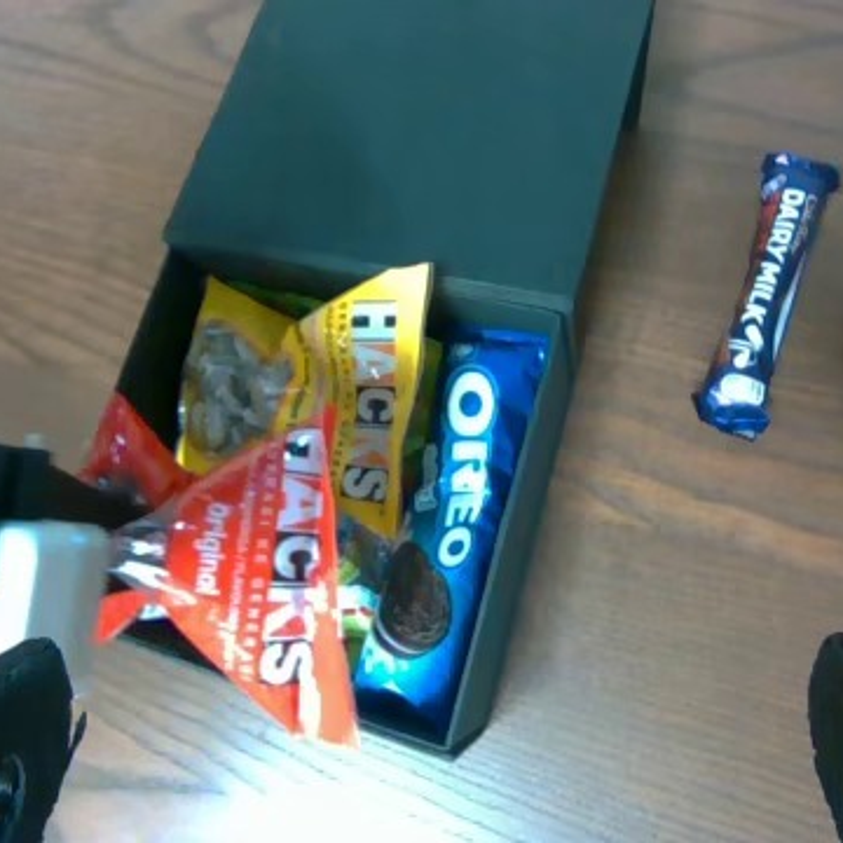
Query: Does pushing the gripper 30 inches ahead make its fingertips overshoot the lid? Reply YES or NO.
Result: YES.
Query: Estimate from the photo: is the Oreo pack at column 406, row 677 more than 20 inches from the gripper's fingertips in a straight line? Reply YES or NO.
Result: NO.
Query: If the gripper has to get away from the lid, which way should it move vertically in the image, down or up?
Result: down
